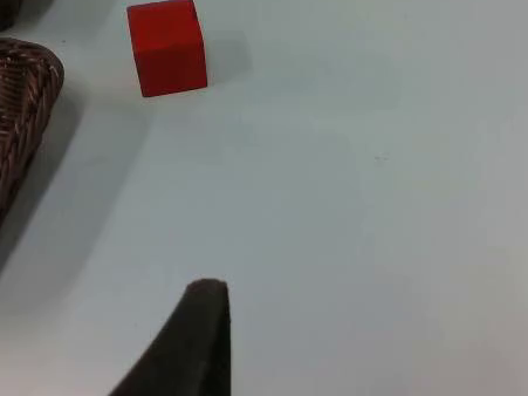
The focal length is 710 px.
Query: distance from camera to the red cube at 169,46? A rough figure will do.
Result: ~50 cm
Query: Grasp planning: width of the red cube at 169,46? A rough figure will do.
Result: ~5 cm
